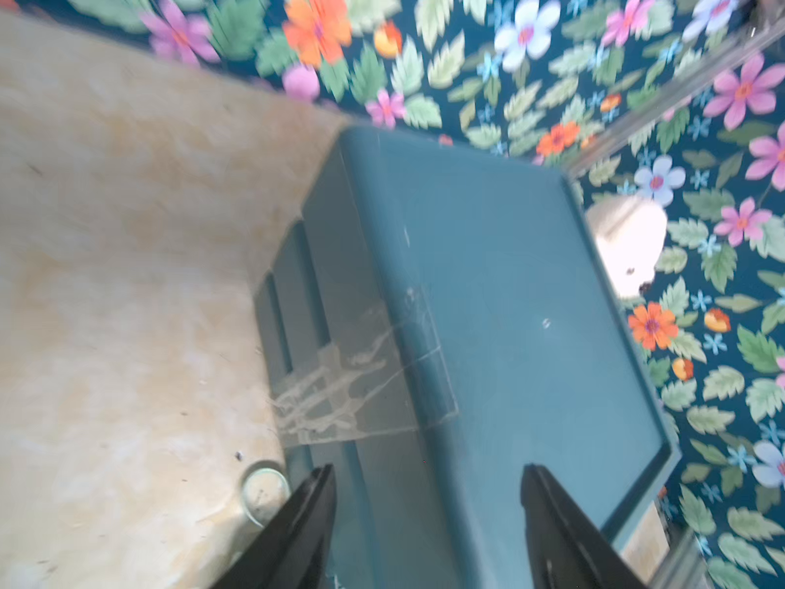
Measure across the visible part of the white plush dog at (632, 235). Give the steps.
True span ≈ 12.1 cm
Endpoints: (618, 196), (651, 284)
Span in the image = √((651 − 618)² + (284 − 196)²) = 94 px
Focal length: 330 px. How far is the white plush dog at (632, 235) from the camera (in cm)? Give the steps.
Depth = focal length × true span / span in the image = 330 × 12.1 / 94 = 42.5 cm
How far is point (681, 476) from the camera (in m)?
0.664
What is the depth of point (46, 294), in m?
0.228
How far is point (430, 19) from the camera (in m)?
0.395
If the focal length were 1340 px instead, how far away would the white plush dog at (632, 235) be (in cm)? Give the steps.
Depth = focal length × true span / span in the image = 1340 × 12.1 / 94 = 172.5 cm
